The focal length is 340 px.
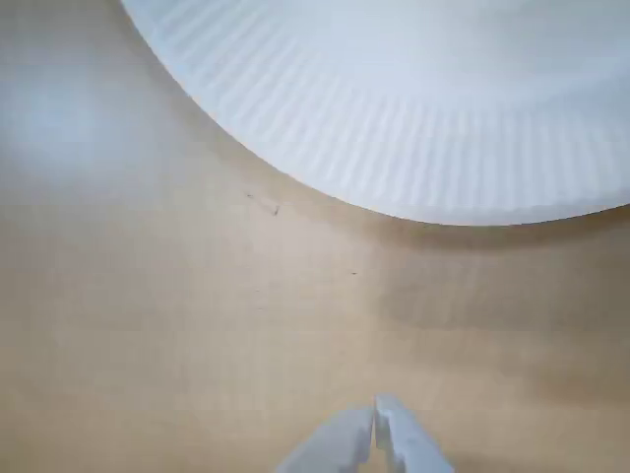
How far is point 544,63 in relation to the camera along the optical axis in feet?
0.237

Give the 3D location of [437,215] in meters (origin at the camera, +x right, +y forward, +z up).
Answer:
(0.034, 0.077, 0.010)

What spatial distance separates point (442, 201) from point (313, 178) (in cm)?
2.9

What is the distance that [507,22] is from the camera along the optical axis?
0.071m

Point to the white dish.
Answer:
[413,148]

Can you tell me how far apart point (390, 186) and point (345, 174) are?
11 millimetres

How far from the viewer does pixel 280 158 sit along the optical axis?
7.8 centimetres

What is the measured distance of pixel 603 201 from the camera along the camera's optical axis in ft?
0.232

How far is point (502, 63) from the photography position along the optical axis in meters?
0.073

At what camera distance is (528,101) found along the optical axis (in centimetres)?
7.5

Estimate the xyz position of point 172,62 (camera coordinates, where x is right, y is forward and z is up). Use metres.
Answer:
(-0.024, 0.073, 0.042)

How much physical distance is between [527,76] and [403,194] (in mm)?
36

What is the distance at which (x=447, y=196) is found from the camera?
0.077m

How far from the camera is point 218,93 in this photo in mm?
75
